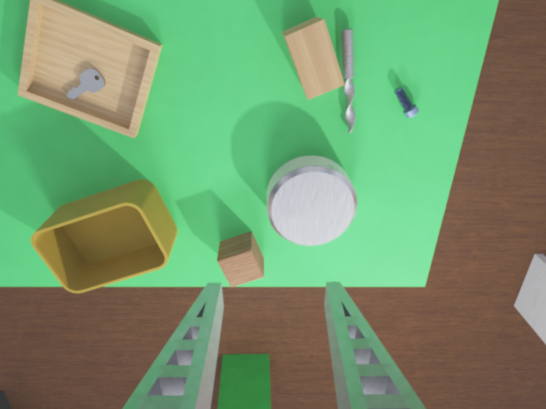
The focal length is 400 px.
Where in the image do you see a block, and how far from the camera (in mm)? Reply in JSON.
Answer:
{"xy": [314, 57], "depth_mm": 298}

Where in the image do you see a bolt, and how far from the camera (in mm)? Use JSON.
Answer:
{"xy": [406, 103], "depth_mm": 350}

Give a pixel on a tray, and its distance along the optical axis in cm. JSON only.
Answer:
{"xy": [78, 49], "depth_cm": 32.8}

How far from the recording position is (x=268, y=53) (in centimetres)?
33.7

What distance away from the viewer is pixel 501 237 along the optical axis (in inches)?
60.13

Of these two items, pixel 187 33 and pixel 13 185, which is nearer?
pixel 187 33

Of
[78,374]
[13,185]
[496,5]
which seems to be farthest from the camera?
[78,374]

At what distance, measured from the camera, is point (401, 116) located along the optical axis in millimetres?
366

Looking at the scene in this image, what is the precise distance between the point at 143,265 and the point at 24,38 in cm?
21.8

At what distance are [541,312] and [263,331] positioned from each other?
1.10m

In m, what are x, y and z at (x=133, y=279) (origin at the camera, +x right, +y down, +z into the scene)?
(-0.155, 0.084, 0.441)

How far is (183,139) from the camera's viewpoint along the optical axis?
0.37 metres

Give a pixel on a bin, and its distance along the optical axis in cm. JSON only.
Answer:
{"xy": [107, 237], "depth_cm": 41.2}

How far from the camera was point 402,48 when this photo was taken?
33.8 cm

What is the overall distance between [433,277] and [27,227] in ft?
5.01

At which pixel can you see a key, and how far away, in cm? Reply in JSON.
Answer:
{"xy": [88, 83], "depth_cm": 33.7}

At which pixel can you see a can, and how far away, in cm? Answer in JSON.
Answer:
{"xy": [310, 201], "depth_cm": 36.4}

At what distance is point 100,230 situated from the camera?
1.337 feet

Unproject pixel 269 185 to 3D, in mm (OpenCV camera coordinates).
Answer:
(-3, -18, 381)

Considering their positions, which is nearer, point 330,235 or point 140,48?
point 140,48

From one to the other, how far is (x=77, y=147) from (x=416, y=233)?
1.148ft

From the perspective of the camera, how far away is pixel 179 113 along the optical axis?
1.175 ft

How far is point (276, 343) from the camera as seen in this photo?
175.0 cm
